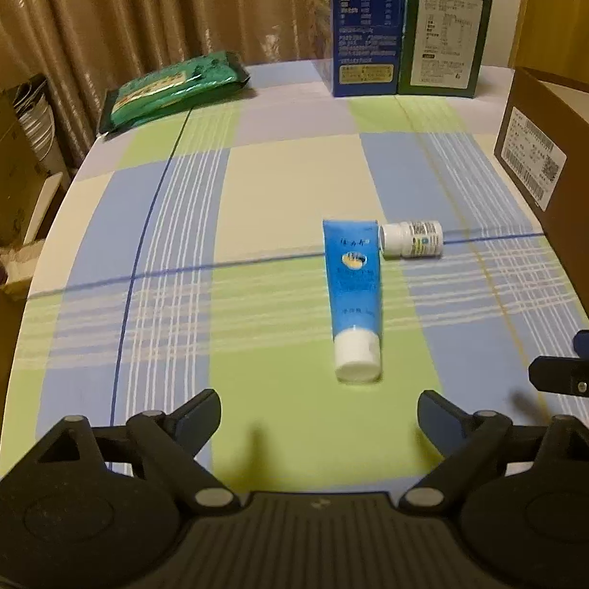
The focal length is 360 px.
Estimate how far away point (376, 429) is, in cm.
20.1
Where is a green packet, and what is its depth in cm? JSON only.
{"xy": [174, 92], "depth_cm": 39.2}
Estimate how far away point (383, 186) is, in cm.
31.8
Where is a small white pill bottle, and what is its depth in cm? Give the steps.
Pixel: (412, 240)
Edge pixels: (411, 221), (412, 259)
Size in the image = sqrt((412 - 411)**2 + (259 - 221)**2) = 38 px
Physical size ~ 2.8 cm
Distance from the camera = focal length * physical size / size in the image = 360 * 2.8 / 38 = 26.5 cm
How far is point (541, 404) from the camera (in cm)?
20.1
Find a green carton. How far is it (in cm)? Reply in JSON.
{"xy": [443, 48], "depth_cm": 36.8}
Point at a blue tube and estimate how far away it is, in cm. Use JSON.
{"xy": [354, 289], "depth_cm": 22.9}
